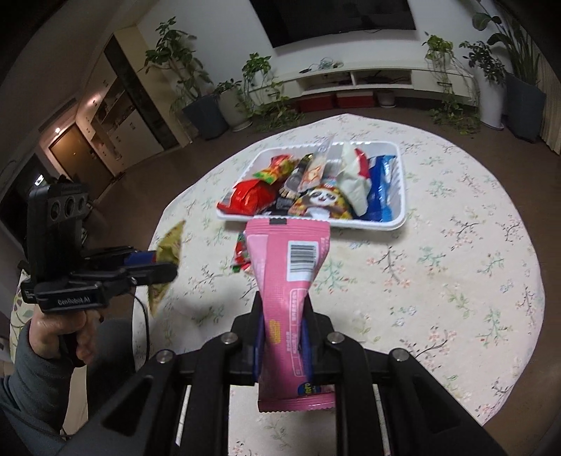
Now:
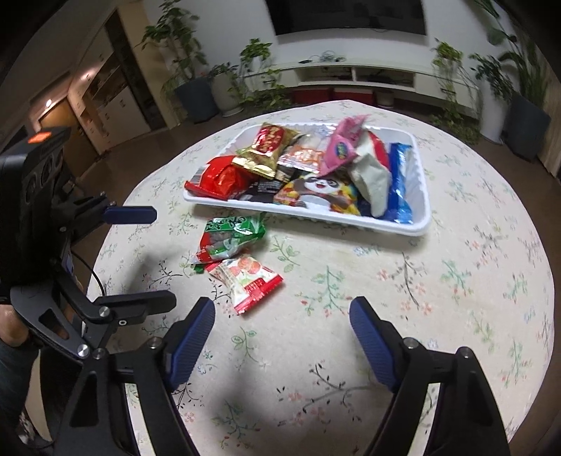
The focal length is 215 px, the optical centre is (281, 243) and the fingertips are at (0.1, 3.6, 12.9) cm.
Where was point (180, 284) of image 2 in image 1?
[221, 282]
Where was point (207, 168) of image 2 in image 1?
[234, 191]
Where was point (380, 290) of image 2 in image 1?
[369, 272]
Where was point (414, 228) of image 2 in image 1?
[392, 224]
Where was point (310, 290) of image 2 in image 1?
[318, 276]
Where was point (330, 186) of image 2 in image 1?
[328, 199]
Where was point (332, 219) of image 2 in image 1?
[330, 224]
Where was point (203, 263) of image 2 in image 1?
[239, 264]
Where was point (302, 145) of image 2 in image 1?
[306, 167]
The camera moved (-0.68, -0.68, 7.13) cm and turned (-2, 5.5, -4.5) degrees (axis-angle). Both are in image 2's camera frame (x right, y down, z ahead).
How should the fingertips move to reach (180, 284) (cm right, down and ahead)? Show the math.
Same point in image 1: (221, 282)
Lens distortion: too large to triangulate
Estimated depth: about 19.9 cm
Right of the camera: about -10.3 cm
Down from the camera: about 4.1 cm
Offset = (right, down, depth) - fingertips = (-10.3, 4.1, 19.9) - (0.1, 3.6, 12.9) = (-10.4, 0.5, 7.0) cm
Between the fingers? no
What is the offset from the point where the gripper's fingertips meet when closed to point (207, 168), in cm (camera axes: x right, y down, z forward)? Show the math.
Same point in image 1: (234, 191)
Lens distortion: small
With the camera's turn undone = (234, 191) rotated by (2, -5.5, 4.5) degrees = (216, 177)
Shift in x = 216 - 207 = 9 px, too small to triangulate
Estimated depth: about 23.0 cm
Right of the camera: about -8.6 cm
Down from the camera: about -8.8 cm
Offset = (right, down, depth) - fingertips = (-8.6, -8.8, 23.0) - (0.1, 3.6, 12.9) = (-8.7, -12.4, 10.1) cm
Between the fingers? no
